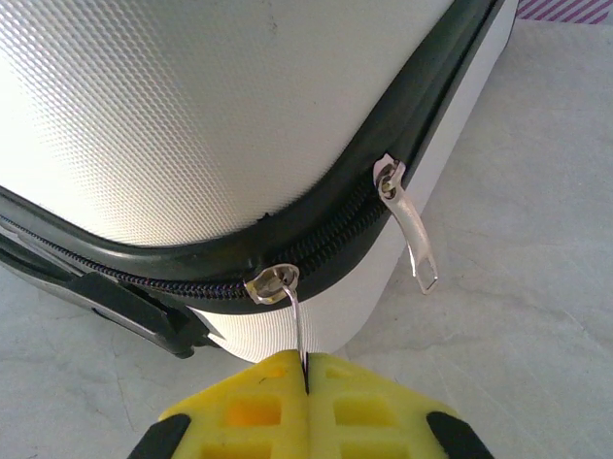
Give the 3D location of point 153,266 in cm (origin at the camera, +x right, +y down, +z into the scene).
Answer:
(-3.9, 0.9, 9.5)

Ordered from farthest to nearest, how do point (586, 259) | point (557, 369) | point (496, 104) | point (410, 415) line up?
1. point (496, 104)
2. point (586, 259)
3. point (557, 369)
4. point (410, 415)

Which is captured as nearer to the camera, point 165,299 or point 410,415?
point 410,415

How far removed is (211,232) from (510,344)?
0.528 feet

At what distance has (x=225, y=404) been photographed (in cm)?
6.9

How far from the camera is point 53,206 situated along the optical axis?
0.093 m

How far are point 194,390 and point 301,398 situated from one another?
0.143 metres

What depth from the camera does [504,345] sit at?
18.2cm

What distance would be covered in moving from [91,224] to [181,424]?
0.182 feet

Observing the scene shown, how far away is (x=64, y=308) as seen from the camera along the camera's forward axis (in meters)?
0.238

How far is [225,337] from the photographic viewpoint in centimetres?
13.4

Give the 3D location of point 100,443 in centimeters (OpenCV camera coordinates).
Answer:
(-9.9, 10.3, 17.9)

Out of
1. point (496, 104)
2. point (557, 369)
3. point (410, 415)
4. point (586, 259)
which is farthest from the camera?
point (496, 104)

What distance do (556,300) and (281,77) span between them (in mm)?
189

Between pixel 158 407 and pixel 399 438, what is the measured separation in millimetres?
166

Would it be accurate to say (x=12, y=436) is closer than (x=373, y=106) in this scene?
No

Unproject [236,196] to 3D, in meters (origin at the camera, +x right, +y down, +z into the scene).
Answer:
(-0.015, -0.007, 0.083)

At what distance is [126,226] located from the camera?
3.48 inches

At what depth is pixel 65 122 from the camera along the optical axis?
0.229ft

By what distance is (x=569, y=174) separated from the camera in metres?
0.247

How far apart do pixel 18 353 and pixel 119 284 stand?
0.504 feet

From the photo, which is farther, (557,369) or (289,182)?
(557,369)

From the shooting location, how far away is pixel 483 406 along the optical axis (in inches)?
6.53
